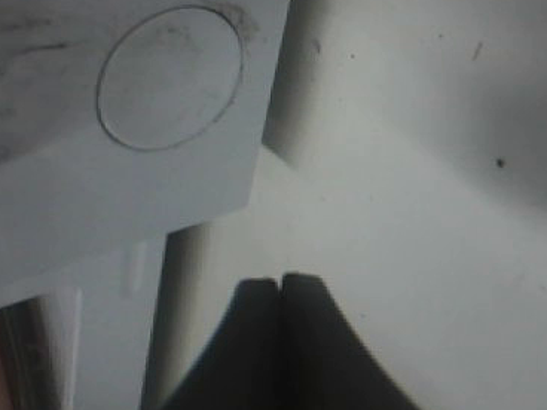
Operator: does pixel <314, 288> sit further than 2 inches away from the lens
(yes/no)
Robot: Yes
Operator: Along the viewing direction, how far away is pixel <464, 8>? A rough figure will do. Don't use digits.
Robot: Six inches
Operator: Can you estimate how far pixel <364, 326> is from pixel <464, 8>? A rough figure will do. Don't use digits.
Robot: Four inches
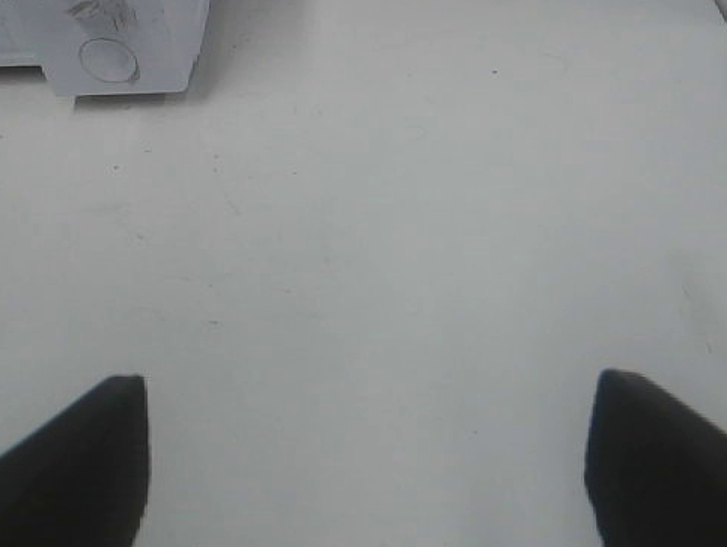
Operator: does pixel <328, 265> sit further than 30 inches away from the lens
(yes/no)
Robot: No
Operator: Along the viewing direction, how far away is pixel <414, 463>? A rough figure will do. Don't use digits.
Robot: Fifteen inches
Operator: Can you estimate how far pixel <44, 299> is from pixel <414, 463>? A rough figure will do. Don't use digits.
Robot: Nine inches
